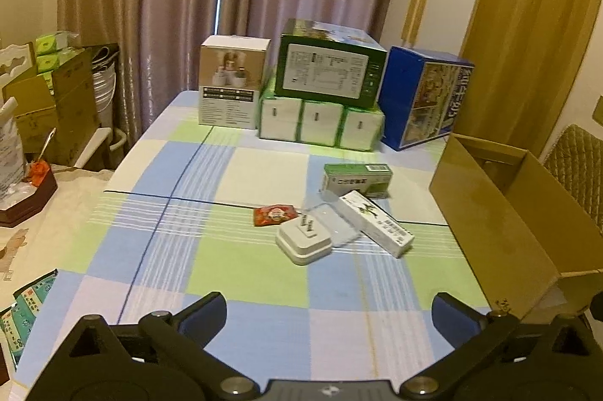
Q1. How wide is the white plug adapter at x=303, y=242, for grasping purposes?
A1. The width of the white plug adapter at x=303, y=242 is 69 millimetres.

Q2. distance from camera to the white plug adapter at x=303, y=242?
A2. From the lens, the white plug adapter at x=303, y=242 is about 413 millimetres away.

